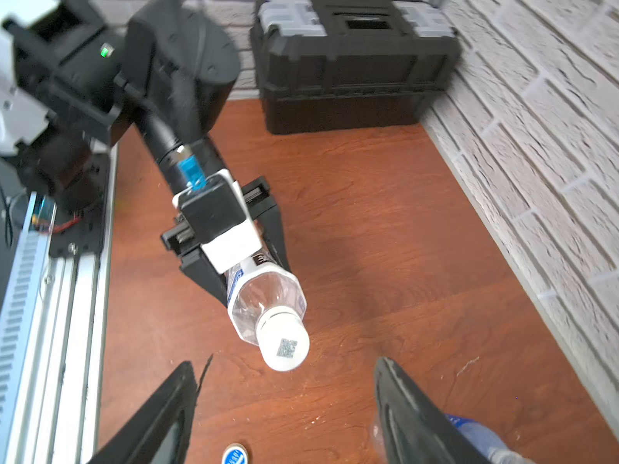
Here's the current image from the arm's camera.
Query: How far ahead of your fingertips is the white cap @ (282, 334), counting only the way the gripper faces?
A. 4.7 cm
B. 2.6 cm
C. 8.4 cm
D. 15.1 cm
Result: A.
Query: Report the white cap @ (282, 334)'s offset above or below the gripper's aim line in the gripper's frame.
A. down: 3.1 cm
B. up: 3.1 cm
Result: A.
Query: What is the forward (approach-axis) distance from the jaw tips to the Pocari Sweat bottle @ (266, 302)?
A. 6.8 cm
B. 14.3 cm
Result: A.
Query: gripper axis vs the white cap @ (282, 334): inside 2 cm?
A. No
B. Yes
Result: A.
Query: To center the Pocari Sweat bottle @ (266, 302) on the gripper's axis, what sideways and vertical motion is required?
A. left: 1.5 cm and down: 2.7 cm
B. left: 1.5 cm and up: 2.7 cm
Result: A.
